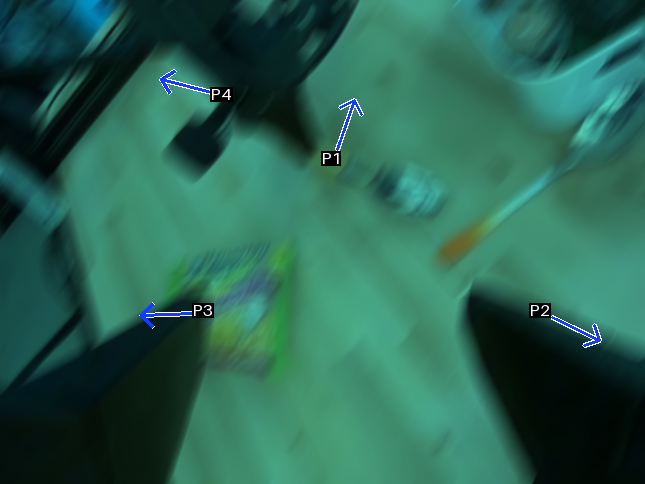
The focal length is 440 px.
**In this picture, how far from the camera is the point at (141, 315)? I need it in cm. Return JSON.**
{"estimate_cm": 49.0}

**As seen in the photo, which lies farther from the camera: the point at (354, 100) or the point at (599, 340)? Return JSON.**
{"estimate": "point at (354, 100)"}

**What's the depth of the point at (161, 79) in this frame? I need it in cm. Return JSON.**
{"estimate_cm": 60.8}

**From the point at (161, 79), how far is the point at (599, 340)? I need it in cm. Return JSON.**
{"estimate_cm": 64.5}

